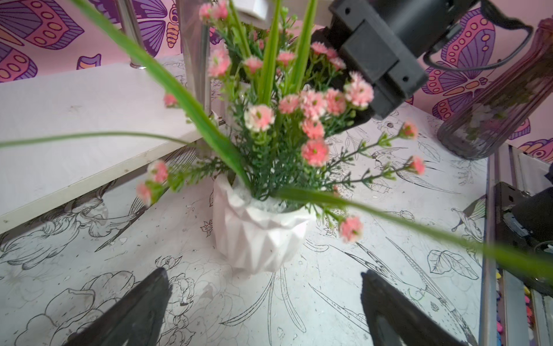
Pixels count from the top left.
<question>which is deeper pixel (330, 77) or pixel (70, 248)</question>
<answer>pixel (70, 248)</answer>
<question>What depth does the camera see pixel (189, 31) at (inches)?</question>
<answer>~7.1 in</answer>
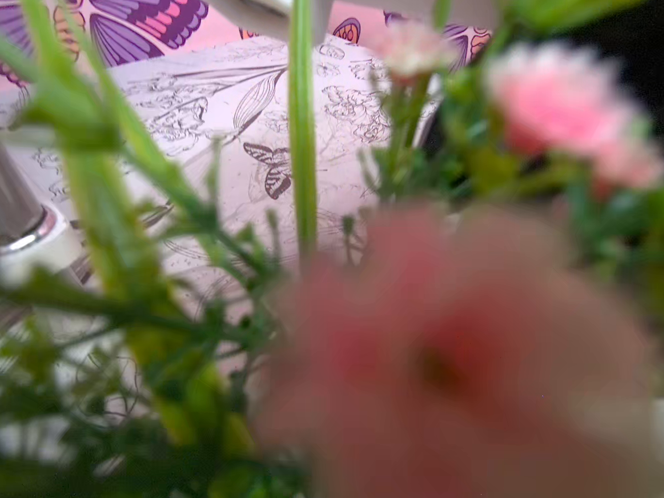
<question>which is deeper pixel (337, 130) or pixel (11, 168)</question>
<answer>pixel (337, 130)</answer>
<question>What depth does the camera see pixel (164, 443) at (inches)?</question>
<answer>~3.2 in</answer>
